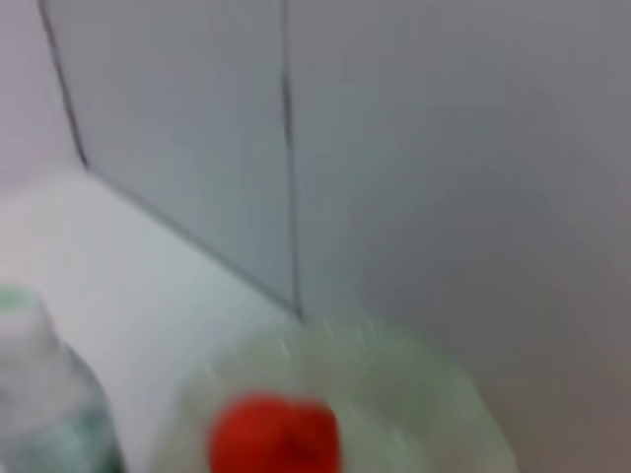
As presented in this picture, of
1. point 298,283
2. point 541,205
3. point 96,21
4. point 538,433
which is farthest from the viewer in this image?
point 96,21

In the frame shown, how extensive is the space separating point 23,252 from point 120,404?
0.264m

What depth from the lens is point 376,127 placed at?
1.271 ft

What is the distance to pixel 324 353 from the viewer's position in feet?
1.480

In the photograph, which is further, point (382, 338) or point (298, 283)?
point (298, 283)

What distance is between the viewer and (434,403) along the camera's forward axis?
0.418 meters

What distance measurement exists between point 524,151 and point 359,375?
0.706ft

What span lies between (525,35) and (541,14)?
13mm

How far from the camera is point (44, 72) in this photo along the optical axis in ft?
2.304

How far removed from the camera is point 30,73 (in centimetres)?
69.1

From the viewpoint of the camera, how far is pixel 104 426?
0.320 metres

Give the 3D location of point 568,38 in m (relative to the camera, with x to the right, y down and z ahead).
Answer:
(0.114, -0.092, 0.279)

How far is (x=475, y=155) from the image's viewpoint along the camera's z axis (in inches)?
13.43

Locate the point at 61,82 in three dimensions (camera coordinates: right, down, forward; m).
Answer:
(-0.311, -0.186, 0.720)

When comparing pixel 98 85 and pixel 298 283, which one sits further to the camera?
pixel 98 85

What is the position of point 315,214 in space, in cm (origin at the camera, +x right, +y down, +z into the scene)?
(-0.5, -1.9, 47.1)

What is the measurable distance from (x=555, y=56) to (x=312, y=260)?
267mm

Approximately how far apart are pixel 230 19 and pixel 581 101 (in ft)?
0.887

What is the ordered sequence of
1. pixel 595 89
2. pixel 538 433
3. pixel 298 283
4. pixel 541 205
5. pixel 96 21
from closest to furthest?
pixel 595 89 → pixel 541 205 → pixel 538 433 → pixel 298 283 → pixel 96 21

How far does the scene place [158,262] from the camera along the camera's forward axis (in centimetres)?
63.3

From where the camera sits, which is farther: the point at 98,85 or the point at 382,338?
the point at 98,85

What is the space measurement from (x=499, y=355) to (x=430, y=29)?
0.207 m

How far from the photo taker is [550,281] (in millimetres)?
339
